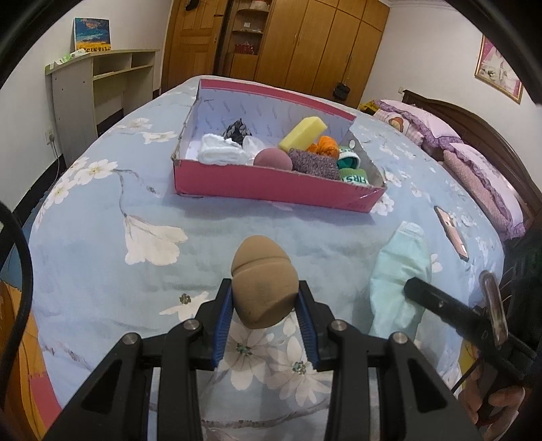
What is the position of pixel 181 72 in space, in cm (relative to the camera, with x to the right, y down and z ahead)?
(-125.4, -245.6, 232.5)

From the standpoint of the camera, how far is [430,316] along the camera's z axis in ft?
0.609

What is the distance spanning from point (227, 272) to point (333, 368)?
0.128 m

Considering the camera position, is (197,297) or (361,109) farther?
(361,109)

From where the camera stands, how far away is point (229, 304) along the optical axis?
10.2 centimetres

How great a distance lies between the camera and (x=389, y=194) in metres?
0.330

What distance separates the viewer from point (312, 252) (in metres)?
0.211

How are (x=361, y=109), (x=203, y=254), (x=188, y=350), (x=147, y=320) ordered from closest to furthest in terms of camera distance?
(x=188, y=350) → (x=147, y=320) → (x=203, y=254) → (x=361, y=109)

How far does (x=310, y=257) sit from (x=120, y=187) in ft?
0.735

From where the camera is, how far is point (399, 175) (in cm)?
44.7

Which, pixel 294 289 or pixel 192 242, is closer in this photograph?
pixel 294 289

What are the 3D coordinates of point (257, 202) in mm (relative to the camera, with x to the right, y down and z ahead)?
(-5, -34, 238)

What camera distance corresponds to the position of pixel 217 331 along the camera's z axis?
0.244 feet

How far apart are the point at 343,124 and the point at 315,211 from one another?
0.203 meters

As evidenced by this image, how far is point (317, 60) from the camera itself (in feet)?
6.684

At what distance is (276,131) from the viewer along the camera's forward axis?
1.111 feet

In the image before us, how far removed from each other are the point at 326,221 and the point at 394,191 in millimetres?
222

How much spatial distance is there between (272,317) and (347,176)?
0.240m

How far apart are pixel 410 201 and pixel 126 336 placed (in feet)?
1.524

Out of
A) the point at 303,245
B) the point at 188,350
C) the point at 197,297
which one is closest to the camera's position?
the point at 188,350

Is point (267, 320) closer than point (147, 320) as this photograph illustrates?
Yes

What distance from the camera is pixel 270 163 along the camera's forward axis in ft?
0.698

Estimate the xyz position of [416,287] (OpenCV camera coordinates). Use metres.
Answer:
(0.126, 0.045, 0.130)
